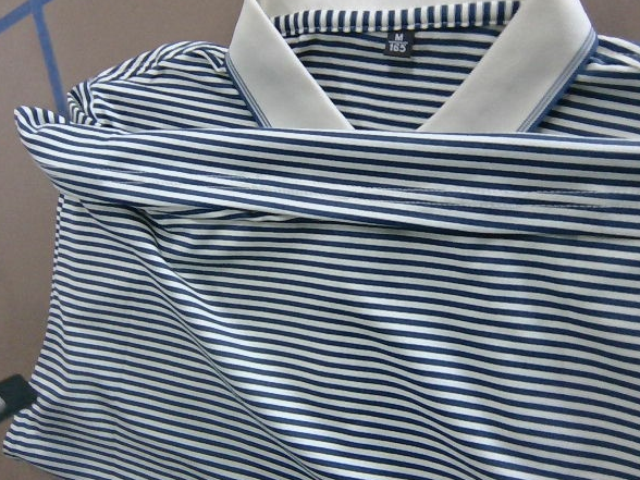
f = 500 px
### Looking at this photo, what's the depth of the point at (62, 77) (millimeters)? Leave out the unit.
356

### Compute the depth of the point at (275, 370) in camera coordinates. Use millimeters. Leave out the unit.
299

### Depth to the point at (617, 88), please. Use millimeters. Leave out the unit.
232

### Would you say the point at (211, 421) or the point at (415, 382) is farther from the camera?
point at (211, 421)

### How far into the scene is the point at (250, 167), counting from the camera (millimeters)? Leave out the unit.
289

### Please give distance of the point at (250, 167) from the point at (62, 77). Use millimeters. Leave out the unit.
174

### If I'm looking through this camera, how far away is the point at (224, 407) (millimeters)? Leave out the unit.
320

